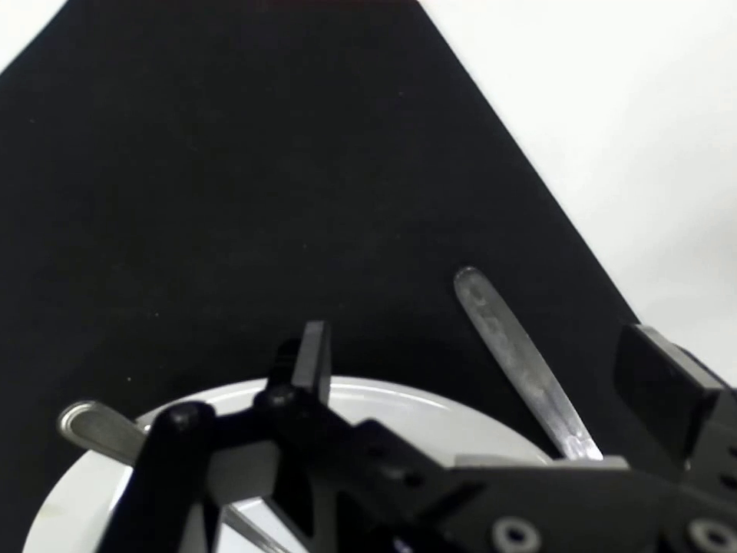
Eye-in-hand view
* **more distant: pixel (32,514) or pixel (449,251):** pixel (32,514)
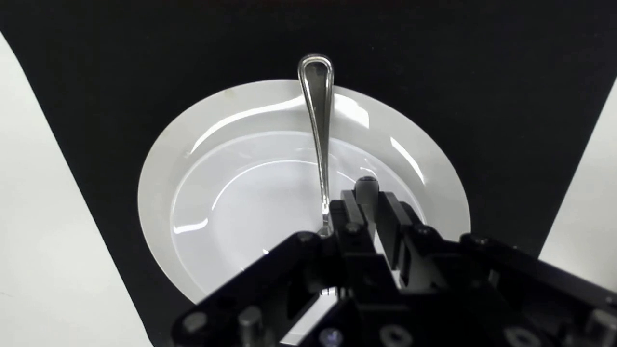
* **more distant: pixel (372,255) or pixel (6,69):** pixel (6,69)
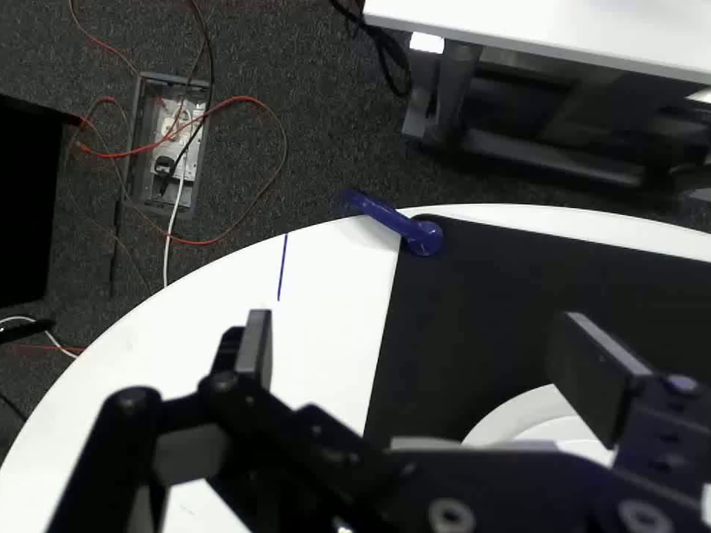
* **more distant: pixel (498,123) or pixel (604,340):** pixel (498,123)
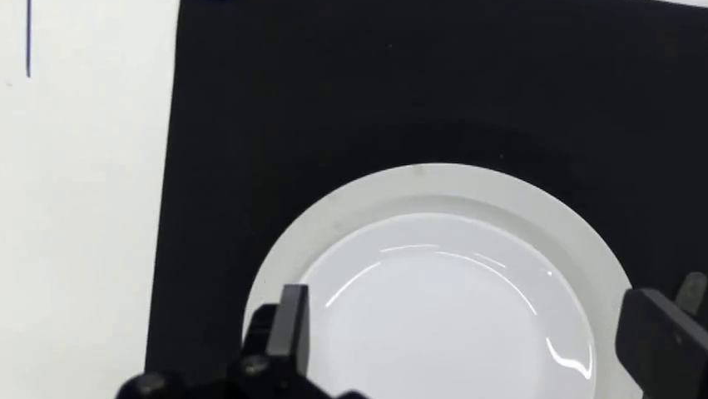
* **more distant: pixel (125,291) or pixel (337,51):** pixel (125,291)
